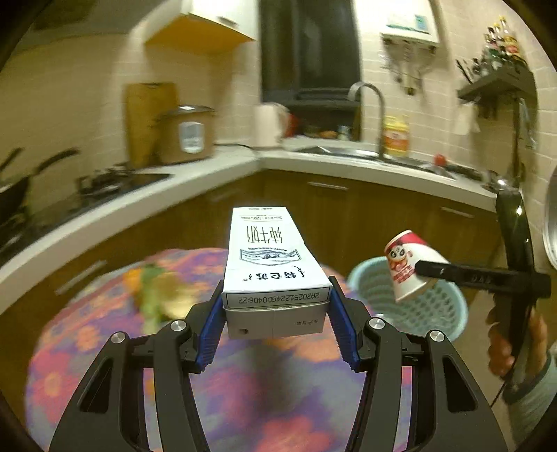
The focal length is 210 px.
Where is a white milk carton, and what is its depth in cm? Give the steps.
Pixel: (269, 264)
Opposite edges: (224, 272), (324, 272)
Apparent size = 324 − 224 = 100 px
Physical size ≈ 5.2 cm
Distance = focal length × physical size / apparent size = 210 × 5.2 / 100 = 10.9 cm
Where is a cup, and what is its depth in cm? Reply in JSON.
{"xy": [407, 264], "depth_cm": 22.6}
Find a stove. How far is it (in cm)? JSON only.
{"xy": [115, 179], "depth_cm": 54.8}
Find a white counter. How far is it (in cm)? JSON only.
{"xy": [208, 170], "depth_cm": 60.9}
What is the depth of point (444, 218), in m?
0.590
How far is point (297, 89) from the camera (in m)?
1.192
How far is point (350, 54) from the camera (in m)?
0.935
